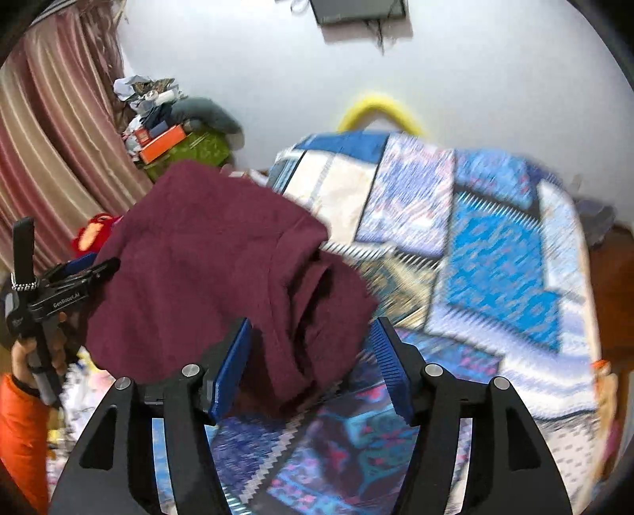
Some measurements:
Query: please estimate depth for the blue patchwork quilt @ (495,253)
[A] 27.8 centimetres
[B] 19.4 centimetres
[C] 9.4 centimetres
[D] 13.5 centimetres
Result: [A] 27.8 centimetres
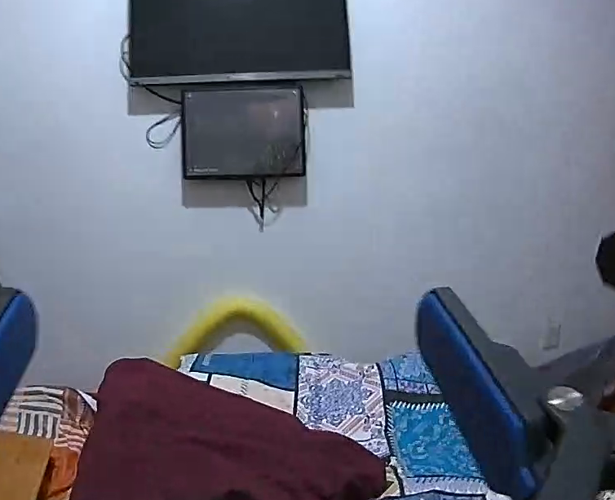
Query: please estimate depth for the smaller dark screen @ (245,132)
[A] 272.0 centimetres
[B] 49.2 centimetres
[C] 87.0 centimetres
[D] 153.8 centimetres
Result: [D] 153.8 centimetres
